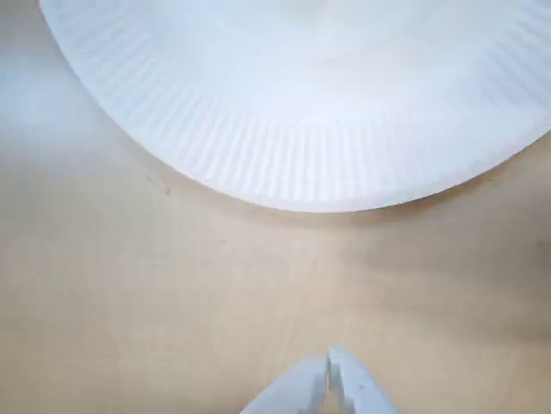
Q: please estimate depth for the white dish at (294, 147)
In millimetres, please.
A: About 108 mm.
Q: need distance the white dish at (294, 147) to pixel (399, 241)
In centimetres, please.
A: Approximately 5.7 cm.
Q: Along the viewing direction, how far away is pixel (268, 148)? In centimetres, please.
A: It's 10.9 cm away.
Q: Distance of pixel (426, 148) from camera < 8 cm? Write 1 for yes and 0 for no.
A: 0
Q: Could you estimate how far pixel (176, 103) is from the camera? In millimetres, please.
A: About 108 mm from the camera.
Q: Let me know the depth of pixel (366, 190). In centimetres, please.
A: About 10.4 cm.
